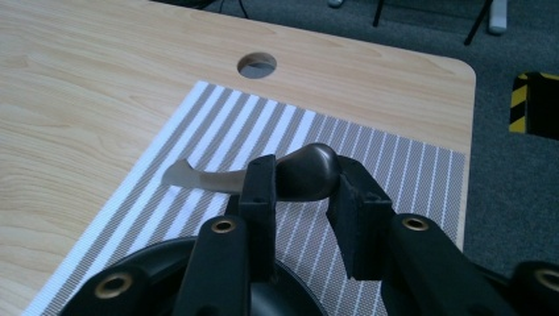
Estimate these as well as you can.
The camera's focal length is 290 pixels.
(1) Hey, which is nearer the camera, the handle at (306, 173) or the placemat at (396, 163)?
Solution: the handle
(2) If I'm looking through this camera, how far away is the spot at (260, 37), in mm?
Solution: about 388 mm
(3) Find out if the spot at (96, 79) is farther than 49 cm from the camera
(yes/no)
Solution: no
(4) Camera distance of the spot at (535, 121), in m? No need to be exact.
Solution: about 1.06 m
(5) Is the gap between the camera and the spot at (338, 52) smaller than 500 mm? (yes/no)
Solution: yes
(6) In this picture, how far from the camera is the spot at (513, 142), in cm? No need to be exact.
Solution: about 103 cm
